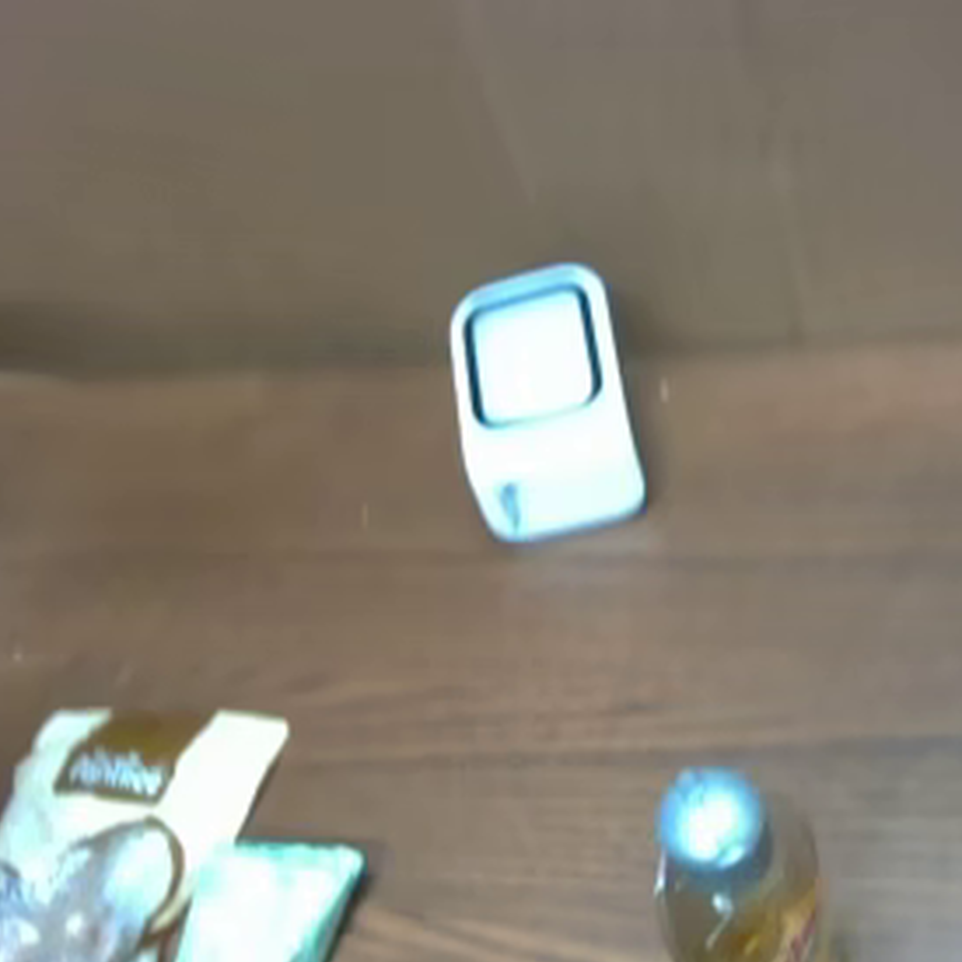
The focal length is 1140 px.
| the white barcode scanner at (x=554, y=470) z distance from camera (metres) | 0.594 |
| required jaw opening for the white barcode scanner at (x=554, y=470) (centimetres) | 8.8 |
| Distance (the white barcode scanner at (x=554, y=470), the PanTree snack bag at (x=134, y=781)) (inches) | 10.6 |
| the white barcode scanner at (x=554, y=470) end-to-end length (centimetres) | 14.4 |
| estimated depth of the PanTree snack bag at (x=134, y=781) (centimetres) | 58.0 |
